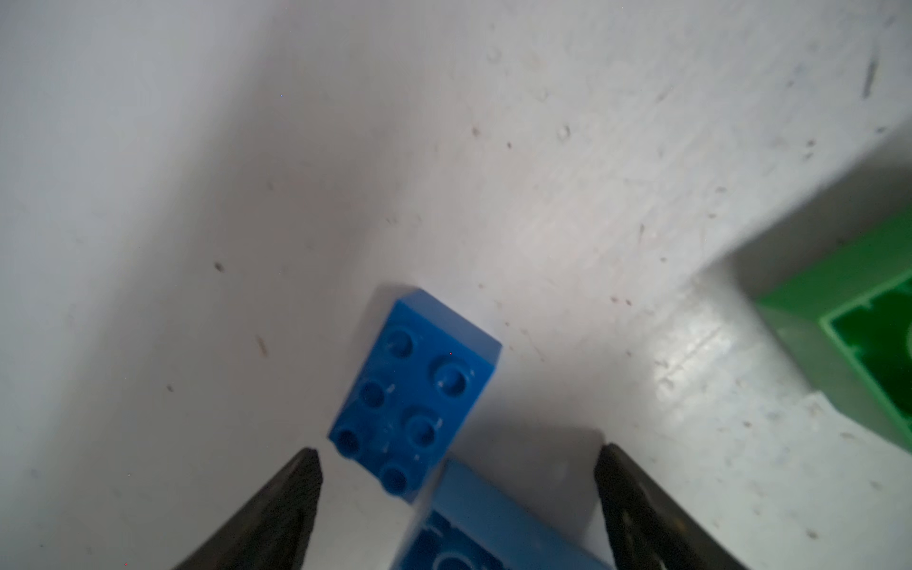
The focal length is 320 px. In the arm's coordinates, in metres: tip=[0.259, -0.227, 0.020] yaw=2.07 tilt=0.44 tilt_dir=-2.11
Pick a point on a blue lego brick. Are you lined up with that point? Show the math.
Blue lego brick: pixel (476, 533)
Spot straight below the gripper: (462, 437)
Gap right in the picture: about 0.008 m
Gap up in the picture: about -0.012 m
Picture right, in the arm's axes = (cos(yaw), sin(yaw)) = (cos(2.07), sin(2.07)) = (-0.479, 0.878)
Picture up, in the arm's axes = (-sin(yaw), cos(yaw)) = (-0.878, -0.479)
Move = gap right * picture right + gap up * picture up = 0.008 * (-0.479, 0.878) + (-0.012) * (-0.878, -0.479) = (0.007, 0.013) m
Target = tip + move = (0.259, -0.227) + (0.007, 0.013) = (0.266, -0.214) m
Distance to move = sqrt(0.007^2 + 0.013^2) = 0.015 m
Lined up (within 0.02 m)? 0.015 < 0.02, so yes
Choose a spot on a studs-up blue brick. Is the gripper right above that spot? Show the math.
Studs-up blue brick: pixel (425, 373)
Spot straight below the gripper: (462, 437)
Gap right in the picture: about -0.005 m
Gap up in the picture: about 0.028 m
Picture right, in the arm's axes = (cos(yaw), sin(yaw)) = (cos(2.07), sin(2.07)) = (-0.479, 0.878)
Picture up, in the arm's axes = (-sin(yaw), cos(yaw)) = (-0.878, -0.479)
Move = gap right * picture right + gap up * picture up = -0.005 * (-0.479, 0.878) + 0.028 * (-0.878, -0.479) = (-0.022, -0.018) m
Target = tip + move = (0.259, -0.227) + (-0.022, -0.018) = (0.237, -0.245) m
Distance to move = sqrt((-0.022)^2 + (-0.018)^2) = 0.028 m
Lined up (within 0.02 m)? 0.028 >= 0.02, so no
